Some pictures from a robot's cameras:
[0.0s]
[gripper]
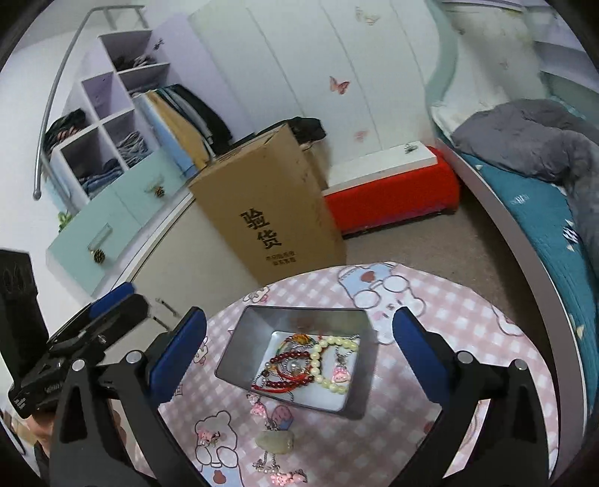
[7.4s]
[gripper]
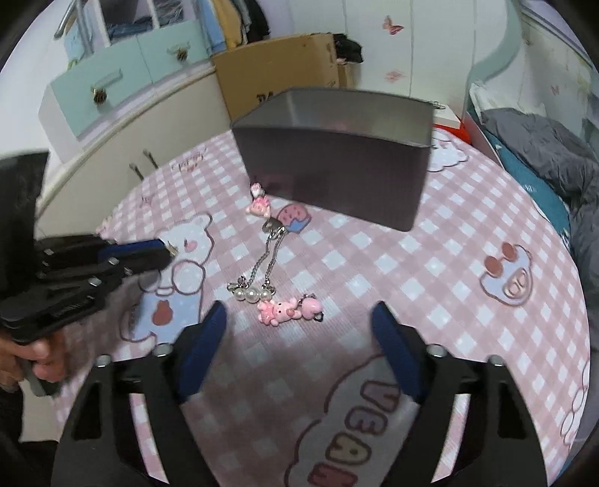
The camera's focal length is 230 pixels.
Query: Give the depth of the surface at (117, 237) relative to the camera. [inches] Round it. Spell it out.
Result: eight inches
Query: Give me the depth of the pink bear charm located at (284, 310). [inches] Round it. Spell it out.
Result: five inches
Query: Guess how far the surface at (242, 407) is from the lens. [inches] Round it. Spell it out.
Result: four inches
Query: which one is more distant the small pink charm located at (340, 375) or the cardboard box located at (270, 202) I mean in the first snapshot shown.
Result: the cardboard box
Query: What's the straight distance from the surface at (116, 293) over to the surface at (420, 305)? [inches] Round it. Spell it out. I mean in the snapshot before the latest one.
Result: thirteen inches
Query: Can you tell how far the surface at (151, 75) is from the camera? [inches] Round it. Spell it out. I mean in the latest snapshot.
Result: twenty-two inches
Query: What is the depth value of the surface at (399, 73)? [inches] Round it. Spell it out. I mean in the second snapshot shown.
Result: forty inches
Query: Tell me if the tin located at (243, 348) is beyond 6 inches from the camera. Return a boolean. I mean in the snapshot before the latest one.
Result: true
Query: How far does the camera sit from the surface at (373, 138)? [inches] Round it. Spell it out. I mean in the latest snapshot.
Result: four inches
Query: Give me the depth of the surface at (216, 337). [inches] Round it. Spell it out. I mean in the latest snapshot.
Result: four inches
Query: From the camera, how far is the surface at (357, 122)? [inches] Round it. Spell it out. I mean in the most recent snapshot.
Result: five inches
